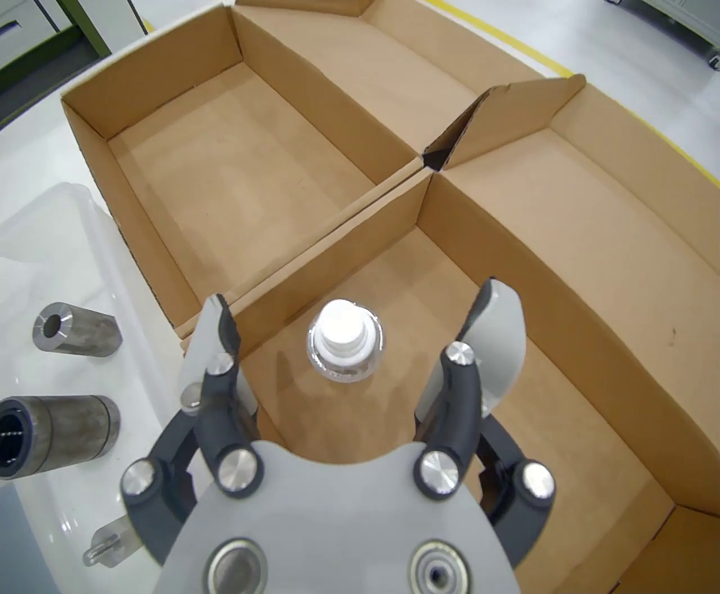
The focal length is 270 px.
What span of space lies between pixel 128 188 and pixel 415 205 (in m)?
0.292

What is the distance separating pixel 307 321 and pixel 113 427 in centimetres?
17.8

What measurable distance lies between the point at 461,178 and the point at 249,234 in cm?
19.1

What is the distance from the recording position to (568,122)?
263mm

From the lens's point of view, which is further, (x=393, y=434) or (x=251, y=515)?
(x=393, y=434)

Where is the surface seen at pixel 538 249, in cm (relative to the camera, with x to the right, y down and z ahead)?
(12.4, -2.5, 16.9)

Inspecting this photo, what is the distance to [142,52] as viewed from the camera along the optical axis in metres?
0.268

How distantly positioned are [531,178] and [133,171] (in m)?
0.399

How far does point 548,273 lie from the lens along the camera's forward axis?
0.549 feet

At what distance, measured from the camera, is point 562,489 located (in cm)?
18.1

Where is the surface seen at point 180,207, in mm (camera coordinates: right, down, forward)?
(-170, -82, 272)

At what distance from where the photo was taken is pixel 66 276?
8.70 inches

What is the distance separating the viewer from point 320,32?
11.42 inches

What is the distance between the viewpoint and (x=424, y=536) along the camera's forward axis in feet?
0.158

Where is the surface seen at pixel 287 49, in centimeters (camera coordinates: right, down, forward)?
(-5.8, -23.0, 24.7)

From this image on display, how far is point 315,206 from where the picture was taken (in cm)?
26.4

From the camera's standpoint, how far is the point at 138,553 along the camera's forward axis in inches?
7.32

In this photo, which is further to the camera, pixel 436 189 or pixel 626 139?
pixel 626 139

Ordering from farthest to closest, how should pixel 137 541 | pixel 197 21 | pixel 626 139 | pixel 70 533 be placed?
1. pixel 197 21
2. pixel 626 139
3. pixel 70 533
4. pixel 137 541

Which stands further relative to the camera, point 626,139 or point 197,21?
point 197,21

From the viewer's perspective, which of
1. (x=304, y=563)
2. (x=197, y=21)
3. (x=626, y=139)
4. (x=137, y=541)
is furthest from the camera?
(x=197, y=21)

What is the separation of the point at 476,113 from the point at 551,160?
4.90 inches

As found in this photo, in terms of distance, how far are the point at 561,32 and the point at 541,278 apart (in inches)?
79.79
